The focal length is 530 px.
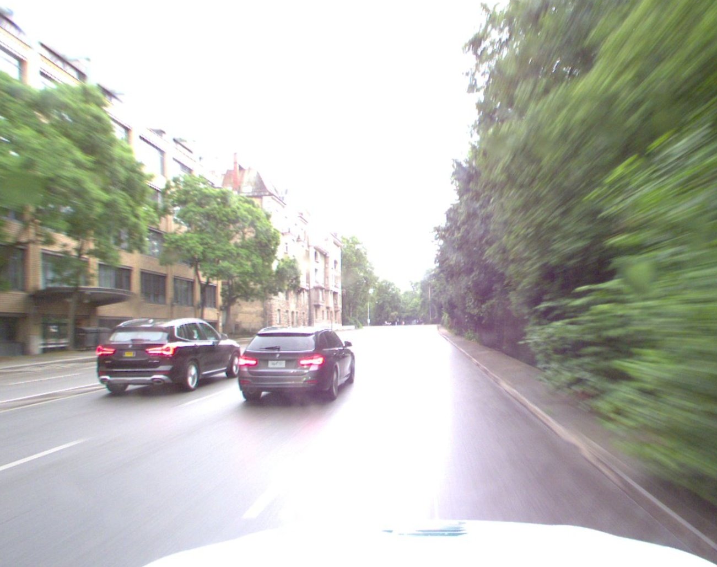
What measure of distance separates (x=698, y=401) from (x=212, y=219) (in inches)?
2189

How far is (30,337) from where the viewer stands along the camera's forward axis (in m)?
36.3

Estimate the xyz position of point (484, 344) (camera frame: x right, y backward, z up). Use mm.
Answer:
(6440, -26180, -3038)

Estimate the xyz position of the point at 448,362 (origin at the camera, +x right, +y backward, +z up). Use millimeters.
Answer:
(3260, -18469, -2756)

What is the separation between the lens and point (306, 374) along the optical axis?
30.1 ft

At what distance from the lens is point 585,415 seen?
7.12 metres

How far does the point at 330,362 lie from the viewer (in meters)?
9.19

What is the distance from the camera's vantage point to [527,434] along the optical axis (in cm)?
668

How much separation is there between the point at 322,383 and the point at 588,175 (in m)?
5.35

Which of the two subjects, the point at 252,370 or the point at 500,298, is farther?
the point at 500,298

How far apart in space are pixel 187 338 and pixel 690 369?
37.7 feet

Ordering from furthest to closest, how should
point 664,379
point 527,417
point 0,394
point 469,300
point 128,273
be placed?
point 128,273 → point 469,300 → point 0,394 → point 527,417 → point 664,379

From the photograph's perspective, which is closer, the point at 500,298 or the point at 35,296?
the point at 500,298

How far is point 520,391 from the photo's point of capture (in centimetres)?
969

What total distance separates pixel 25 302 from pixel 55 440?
33.4 m

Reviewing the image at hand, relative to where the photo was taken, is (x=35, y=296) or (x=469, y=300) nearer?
(x=469, y=300)

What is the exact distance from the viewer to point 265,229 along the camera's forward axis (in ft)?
168

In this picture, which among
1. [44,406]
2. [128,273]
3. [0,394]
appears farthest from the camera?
[128,273]

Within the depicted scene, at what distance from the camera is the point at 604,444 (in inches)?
216

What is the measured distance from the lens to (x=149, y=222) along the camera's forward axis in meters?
36.5

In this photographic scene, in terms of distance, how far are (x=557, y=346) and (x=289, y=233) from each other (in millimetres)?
68859

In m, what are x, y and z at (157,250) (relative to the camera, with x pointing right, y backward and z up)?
(-18.54, -53.30, 2.90)

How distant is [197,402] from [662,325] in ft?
29.8
